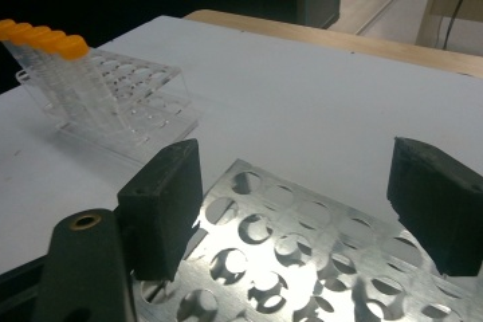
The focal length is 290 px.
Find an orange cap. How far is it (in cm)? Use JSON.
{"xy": [73, 48], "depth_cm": 22.4}
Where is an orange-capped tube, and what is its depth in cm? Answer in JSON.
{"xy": [19, 30], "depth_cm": 25.2}
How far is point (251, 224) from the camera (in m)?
0.158
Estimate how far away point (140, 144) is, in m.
0.273
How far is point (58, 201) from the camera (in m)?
0.273
